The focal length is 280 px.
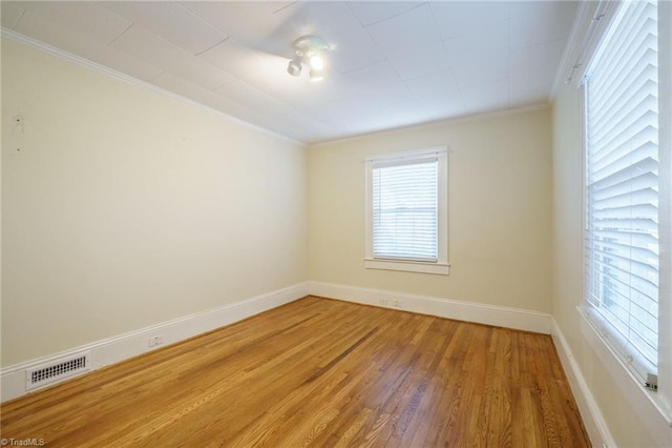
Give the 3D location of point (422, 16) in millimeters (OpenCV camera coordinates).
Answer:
(556, -1331, 1812)

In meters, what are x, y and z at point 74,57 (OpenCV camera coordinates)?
(-2.09, -1.33, 2.25)

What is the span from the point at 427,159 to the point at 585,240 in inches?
89.9

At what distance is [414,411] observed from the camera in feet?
6.16

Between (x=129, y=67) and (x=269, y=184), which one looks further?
(x=269, y=184)

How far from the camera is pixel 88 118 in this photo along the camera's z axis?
2.37 meters

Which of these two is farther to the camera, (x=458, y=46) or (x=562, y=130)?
(x=562, y=130)

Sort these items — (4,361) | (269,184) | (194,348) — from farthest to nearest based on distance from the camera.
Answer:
(269,184)
(194,348)
(4,361)

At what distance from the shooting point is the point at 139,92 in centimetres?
269

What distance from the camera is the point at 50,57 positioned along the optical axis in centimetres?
216

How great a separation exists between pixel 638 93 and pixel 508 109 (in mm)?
2453

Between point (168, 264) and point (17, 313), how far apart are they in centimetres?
108

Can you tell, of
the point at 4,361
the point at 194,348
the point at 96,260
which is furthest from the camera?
the point at 194,348

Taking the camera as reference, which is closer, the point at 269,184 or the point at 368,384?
the point at 368,384

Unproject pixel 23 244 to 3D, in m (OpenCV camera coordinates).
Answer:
(-2.26, 0.15, 2.04)

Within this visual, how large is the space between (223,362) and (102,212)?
168cm

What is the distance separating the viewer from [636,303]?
1.15 m

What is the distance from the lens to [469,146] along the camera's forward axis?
11.8 feet

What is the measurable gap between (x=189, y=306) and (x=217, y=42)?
8.46 feet

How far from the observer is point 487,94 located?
114 inches

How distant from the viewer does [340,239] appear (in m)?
4.62

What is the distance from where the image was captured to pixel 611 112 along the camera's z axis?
1.41 m

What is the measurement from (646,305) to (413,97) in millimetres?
2541
